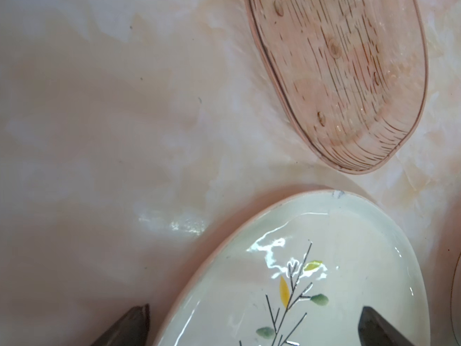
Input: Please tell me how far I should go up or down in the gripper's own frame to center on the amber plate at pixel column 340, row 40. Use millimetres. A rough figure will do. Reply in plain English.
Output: Move 98 mm up.
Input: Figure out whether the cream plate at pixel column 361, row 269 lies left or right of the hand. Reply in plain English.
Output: Right for the cream plate at pixel column 361, row 269.
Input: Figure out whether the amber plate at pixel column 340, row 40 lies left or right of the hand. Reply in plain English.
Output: Right for the amber plate at pixel column 340, row 40.
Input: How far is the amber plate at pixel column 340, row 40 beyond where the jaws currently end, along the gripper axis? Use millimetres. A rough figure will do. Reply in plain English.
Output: Roughly 120 mm ahead of the tips.
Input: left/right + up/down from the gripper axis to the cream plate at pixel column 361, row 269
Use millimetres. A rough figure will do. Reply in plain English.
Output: Move 73 mm right and 32 mm down.
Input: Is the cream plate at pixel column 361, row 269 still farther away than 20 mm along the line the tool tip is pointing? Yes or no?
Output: Yes.
